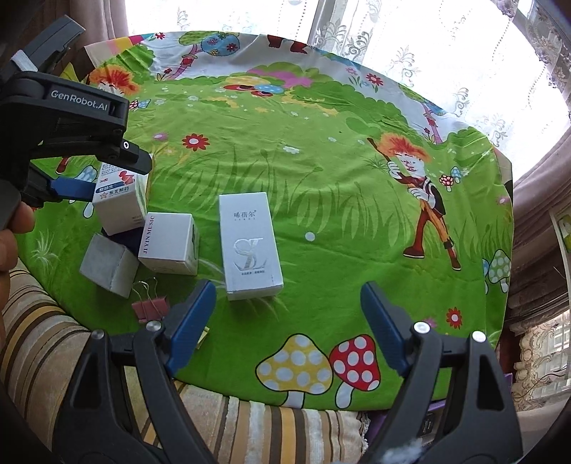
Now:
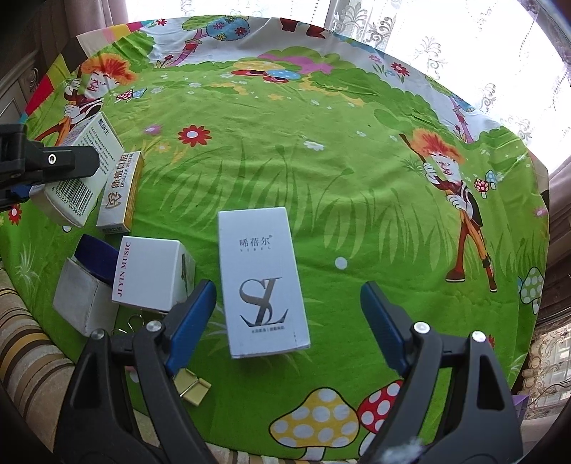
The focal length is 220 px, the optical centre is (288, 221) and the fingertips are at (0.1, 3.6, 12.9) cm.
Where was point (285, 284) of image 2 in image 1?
[265, 243]
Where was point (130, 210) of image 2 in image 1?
[147, 198]
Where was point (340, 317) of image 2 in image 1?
[310, 276]
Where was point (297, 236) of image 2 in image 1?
[276, 216]
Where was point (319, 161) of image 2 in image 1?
[295, 162]
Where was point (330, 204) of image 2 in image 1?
[302, 193]
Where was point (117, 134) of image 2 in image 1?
[129, 139]
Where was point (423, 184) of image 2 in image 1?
[385, 179]
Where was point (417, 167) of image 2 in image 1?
[381, 165]
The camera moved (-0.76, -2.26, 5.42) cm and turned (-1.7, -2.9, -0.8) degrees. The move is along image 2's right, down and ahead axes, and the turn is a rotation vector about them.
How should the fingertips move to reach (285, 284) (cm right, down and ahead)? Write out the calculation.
Same point in image 1: (265, 243)
Lens distortion: small
Corrected for the turn = (265, 243) rotated by (1.7, 2.9, 0.8) degrees = (276, 236)
Disparity in y = 236 - 284 = -48 px
Pixels from centre = 236 - 221 = 15 px
Depth = (focal length * move down - pixels from centre * move ahead) / disparity = (220 * (-2.26) - 15 * 5.42) / (-48) = (-497.2 - 81.3) / (-48) = -578.5 / (-48) = 12.1 cm
Right of the camera = (x - centre x) * depth / focal length = (285 - 288) * 12.1 / 220 = -0.2 cm
Down from the camera = (y - centre y) * depth / focal length = (284 - 221) * 12.1 / 220 = 3.5 cm
Offset = (right, down, depth) - fingertips = (-0.2, 3.5, 12.1) - (0.1, 3.6, 12.9) = (-0.3, -0.1, -0.8) cm
Between the fingers? yes
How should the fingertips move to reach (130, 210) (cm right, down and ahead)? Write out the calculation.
Same point in image 1: (147, 198)
Lens distortion: too large to triangulate
Estimated depth: about 14.7 cm
Right of the camera: about -13.0 cm
Down from the camera: about -0.9 cm
Offset = (right, down, depth) - fingertips = (-13.0, -0.9, 14.7) - (0.1, 3.6, 12.9) = (-13.1, -4.5, 1.8) cm
Between the fingers? no
